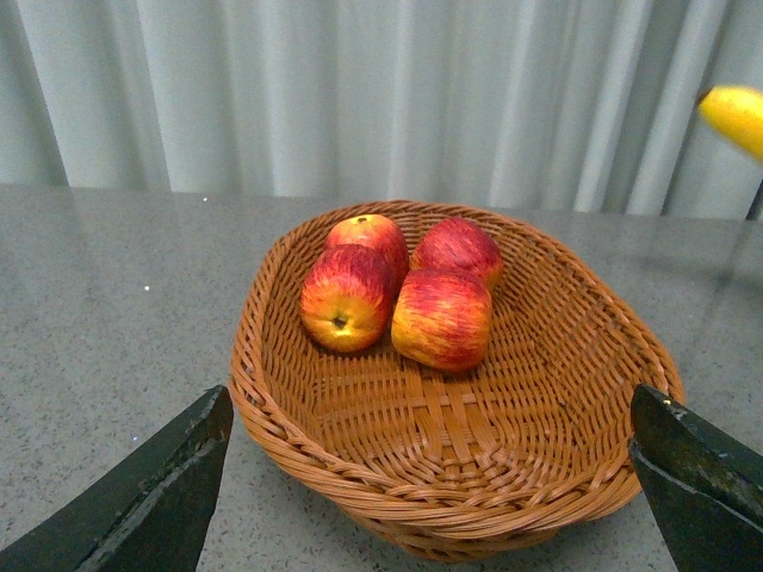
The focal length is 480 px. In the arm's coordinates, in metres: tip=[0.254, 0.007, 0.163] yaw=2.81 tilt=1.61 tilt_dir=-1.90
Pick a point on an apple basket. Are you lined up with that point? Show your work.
Apple basket: at (538, 466)
Going straight down, the gripper lands: below the picture
Error right in the picture: about 0.081 m
Error up in the picture: about 0.102 m
Picture right, in the arm's axes = (cos(yaw), sin(yaw)) = (cos(2.81), sin(2.81)) = (-0.946, 0.326)
Picture up, in the arm's axes = (-sin(yaw), cos(yaw)) = (-0.326, -0.946)
Move = error right * picture right + error up * picture up = 0.081 * (-0.946, 0.326) + 0.102 * (-0.326, -0.946) = (-0.110, -0.070) m
Target = tip + move = (0.254, 0.007) + (-0.110, -0.070) = (0.144, -0.063) m
Length of the move = sqrt((-0.110)^2 + (-0.070)^2) = 0.130 m
Lined up (within 0.02 m)? 0.130 >= 0.02, so no
